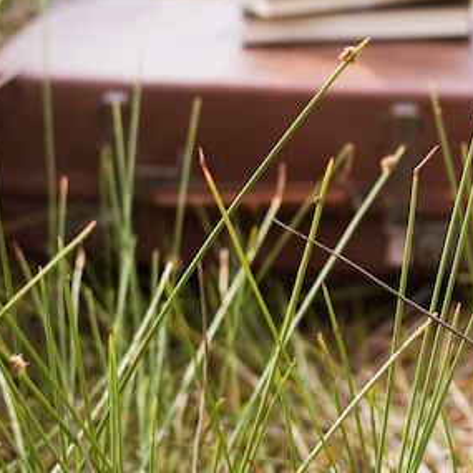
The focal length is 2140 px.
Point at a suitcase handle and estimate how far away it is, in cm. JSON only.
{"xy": [256, 196], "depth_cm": 166.8}
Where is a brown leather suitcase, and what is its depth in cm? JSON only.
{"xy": [259, 117], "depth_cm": 166.7}
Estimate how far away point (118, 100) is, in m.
1.665
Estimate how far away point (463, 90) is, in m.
1.649
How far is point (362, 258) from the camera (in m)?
1.722
